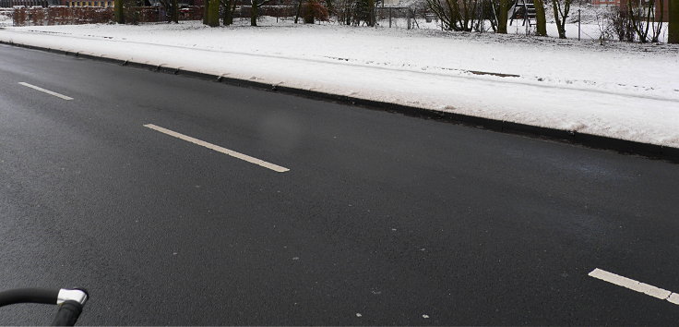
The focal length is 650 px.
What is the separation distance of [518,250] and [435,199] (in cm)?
125

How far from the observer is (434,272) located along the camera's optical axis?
13.3 feet

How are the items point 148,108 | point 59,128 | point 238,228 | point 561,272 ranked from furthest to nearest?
point 148,108
point 59,128
point 238,228
point 561,272

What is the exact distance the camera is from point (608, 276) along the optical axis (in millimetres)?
4012

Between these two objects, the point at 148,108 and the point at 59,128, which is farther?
the point at 148,108

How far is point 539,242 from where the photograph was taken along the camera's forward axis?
4602 mm

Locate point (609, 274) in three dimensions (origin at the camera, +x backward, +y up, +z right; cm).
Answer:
(-404, -70, 169)

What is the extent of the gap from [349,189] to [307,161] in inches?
47.7

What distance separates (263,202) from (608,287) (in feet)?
9.19

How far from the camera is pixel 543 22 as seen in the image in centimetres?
2708

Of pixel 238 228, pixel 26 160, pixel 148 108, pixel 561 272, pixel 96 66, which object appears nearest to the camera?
pixel 561 272

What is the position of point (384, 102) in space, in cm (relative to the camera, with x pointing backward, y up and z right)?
(-1077, 102, 75)

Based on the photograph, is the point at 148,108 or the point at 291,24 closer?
the point at 148,108

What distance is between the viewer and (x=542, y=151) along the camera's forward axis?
25.1 ft

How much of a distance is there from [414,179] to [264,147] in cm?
217

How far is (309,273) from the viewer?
4039 millimetres

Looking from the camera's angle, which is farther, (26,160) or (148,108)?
(148,108)

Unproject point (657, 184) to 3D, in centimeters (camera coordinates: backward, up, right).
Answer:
(-621, -20, 306)

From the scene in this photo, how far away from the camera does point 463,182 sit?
244 inches

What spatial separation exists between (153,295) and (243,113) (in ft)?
22.0

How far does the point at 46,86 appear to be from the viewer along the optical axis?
42.5 ft

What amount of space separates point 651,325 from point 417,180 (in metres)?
3.04

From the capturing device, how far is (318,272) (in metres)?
4.07
